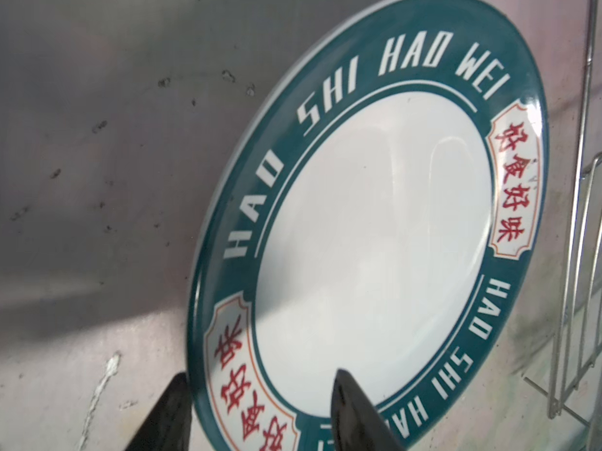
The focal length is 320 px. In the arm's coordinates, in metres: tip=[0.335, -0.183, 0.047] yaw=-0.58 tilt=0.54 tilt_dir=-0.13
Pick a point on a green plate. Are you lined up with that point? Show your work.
Green plate: at (375, 233)
Going straight down, the gripper lands at: (239, 360)
Gap right in the picture ≈ 0.068 m
Gap up in the picture ≈ 0.026 m
Picture right, in the arm's axes = (cos(yaw), sin(yaw)) = (cos(-0.58), sin(-0.58)) = (0.836, -0.548)
Picture up, in the arm's axes = (-sin(yaw), cos(yaw)) = (0.548, 0.836)
Move = gap right × picture right + gap up × picture up = 0.068 × (0.836, -0.548) + 0.026 × (0.548, 0.836) = (0.071, -0.016) m
Goal = tip + move = (0.335, -0.183) + (0.071, -0.016) = (0.406, -0.199) m
Distance to move = √(0.071² + (-0.016)²) = 0.073 m
Lined up (within 0.02 m)? 0.073 ≥ 0.02, so no
